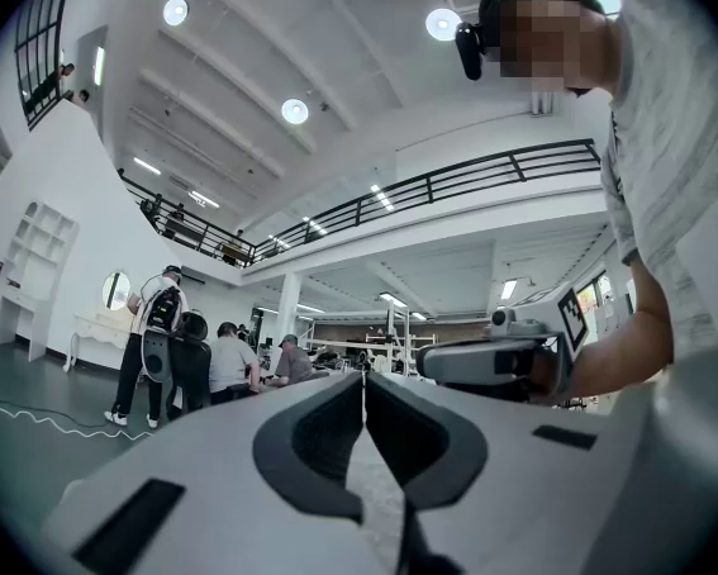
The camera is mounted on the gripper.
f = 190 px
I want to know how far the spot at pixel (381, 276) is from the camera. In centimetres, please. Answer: 352.1
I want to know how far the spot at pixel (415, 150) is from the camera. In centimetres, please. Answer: 299.5
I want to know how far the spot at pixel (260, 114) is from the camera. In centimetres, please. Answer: 353.4
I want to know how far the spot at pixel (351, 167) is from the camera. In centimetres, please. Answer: 385.3
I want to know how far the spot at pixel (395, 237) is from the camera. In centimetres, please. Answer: 240.8
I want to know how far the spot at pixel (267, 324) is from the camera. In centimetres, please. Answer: 733.7
